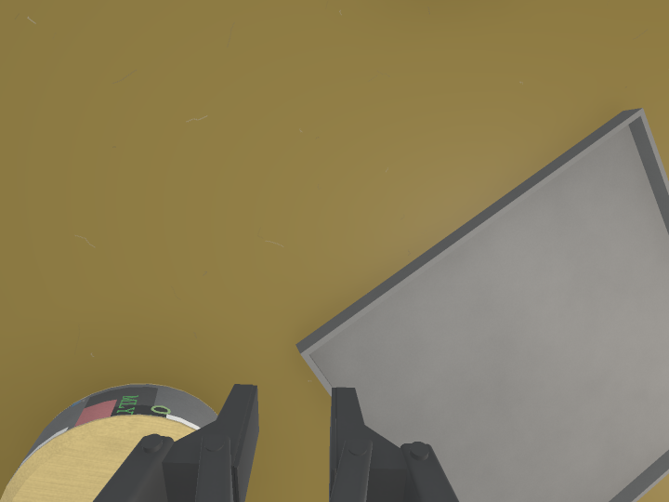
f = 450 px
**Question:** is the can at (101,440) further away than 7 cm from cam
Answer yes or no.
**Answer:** Yes.

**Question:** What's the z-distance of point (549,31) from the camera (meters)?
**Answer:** 0.218 m.

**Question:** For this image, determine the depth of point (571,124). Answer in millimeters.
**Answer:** 230 mm.

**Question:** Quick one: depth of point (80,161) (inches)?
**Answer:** 6.8 in.

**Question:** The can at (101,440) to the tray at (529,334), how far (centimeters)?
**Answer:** 20.6 cm.

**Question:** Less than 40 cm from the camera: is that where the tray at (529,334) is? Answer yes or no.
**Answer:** Yes.

